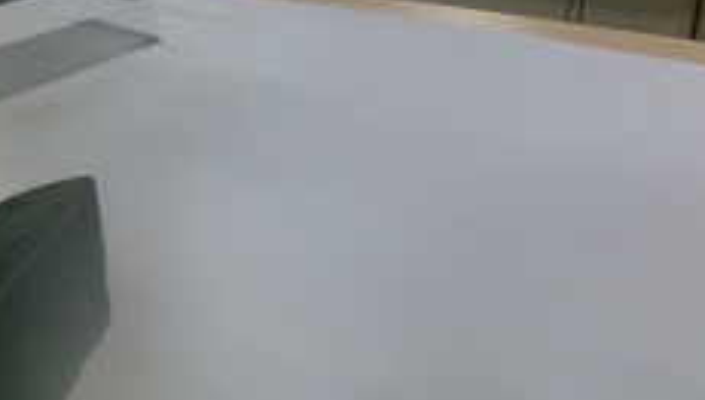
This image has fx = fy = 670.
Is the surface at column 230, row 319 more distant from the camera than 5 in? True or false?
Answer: true
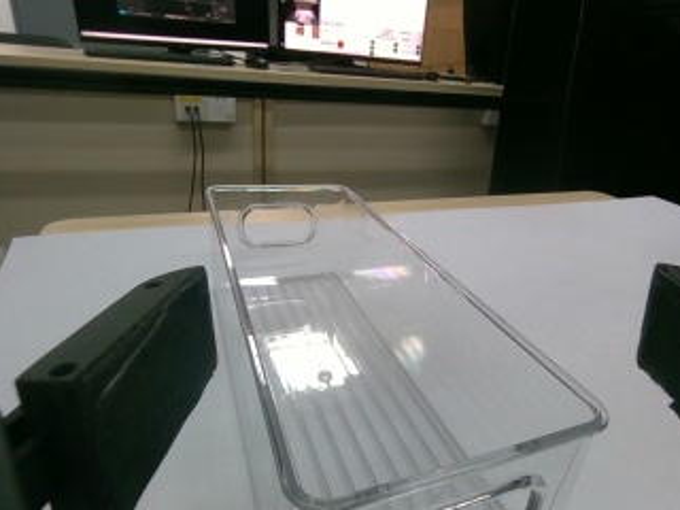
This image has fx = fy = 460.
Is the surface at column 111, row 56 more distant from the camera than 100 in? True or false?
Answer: false
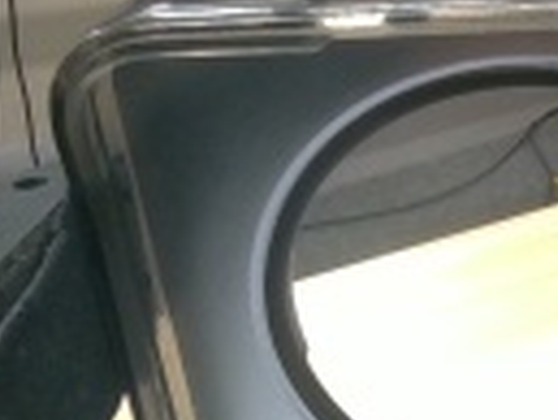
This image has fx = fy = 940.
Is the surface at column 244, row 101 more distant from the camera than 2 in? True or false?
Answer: true
